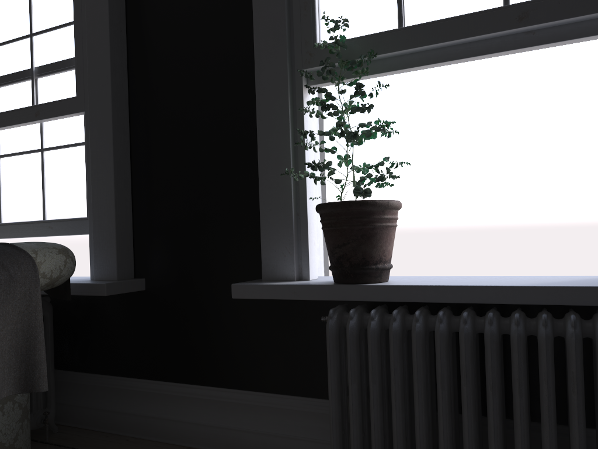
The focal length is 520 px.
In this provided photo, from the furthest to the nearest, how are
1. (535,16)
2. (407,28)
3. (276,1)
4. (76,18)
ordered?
(76,18) → (276,1) → (407,28) → (535,16)

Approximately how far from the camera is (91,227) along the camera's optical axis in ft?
9.91

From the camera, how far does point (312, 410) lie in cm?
252

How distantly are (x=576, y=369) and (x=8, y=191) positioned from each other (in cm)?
343

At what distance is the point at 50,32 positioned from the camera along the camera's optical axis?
10.5 feet

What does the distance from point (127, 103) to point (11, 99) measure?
36.7 inches

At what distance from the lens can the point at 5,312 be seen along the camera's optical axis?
73.2 inches

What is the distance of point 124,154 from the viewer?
2983 millimetres

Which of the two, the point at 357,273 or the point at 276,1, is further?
the point at 276,1

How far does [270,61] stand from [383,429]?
171 centimetres

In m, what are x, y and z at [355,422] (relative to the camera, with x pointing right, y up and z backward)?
(0.22, -0.74, -2.04)

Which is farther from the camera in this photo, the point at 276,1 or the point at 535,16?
the point at 276,1

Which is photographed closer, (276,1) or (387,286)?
(387,286)

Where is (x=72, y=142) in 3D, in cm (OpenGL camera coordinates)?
(-140, 57, -320)

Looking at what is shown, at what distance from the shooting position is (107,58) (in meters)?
2.92

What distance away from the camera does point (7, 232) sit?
11.2 ft

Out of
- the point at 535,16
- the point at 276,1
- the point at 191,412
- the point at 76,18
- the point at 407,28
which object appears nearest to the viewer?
the point at 535,16

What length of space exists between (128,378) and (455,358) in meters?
1.94

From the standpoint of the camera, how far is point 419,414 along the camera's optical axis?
1.93 m

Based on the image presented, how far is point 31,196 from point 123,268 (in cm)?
96

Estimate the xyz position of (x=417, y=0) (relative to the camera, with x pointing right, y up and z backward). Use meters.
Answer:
(0.51, 1.01, -2.22)

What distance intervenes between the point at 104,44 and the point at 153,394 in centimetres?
200

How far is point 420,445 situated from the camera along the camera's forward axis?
1925 mm
